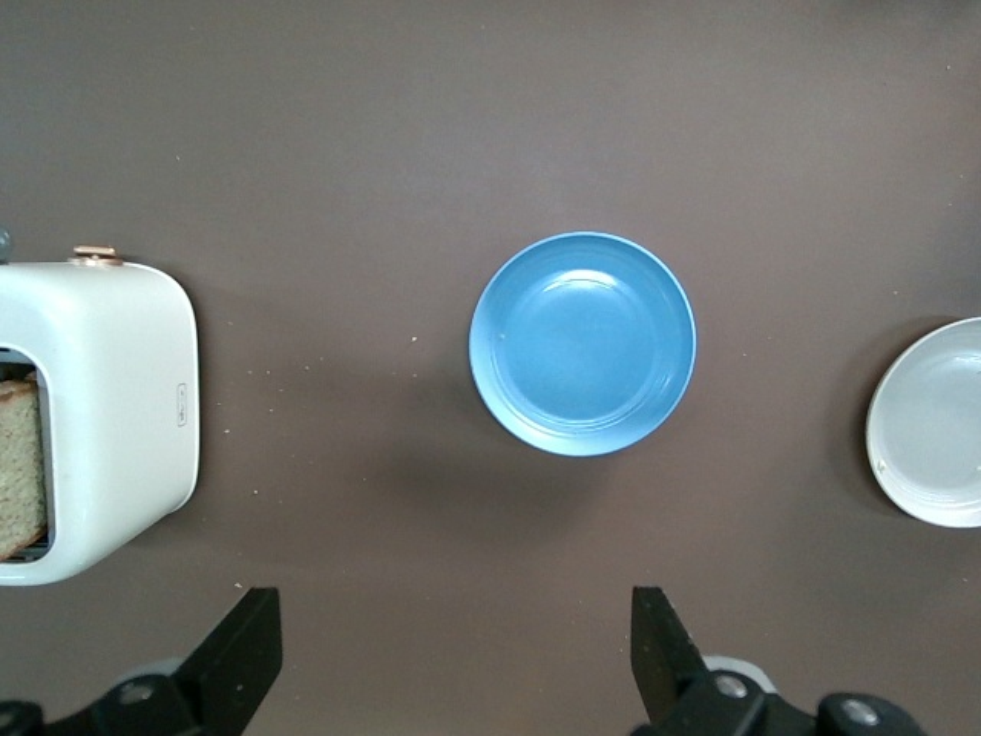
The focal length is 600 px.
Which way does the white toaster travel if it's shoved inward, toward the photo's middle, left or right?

right

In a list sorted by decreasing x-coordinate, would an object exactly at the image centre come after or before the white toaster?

before

